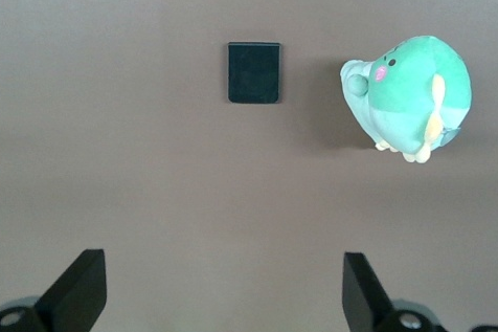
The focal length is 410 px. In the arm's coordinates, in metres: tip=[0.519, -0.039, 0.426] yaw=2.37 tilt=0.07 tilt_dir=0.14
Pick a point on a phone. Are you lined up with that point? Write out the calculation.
Phone: at (254, 72)
Going straight down, the gripper lands at: (256, 106)
Offset right in the picture ~ -0.001 m
Offset up in the picture ~ 0.047 m
Picture right, in the arm's axes = (cos(yaw), sin(yaw)) = (cos(2.37), sin(2.37)) = (-0.717, 0.697)
Picture up, in the arm's axes = (-sin(yaw), cos(yaw)) = (-0.697, -0.717)
Move = offset right * picture right + offset up * picture up = -0.001 * (-0.717, 0.697) + 0.047 * (-0.697, -0.717) = (-0.032, -0.034) m
New position = tip + move = (0.519, -0.039) + (-0.032, -0.034) = (0.487, -0.073) m
Distance to move = sqrt((-0.032)**2 + (-0.034)**2) = 0.047 m
Lined up (within 0.02 m)? 0.047 >= 0.02, so no
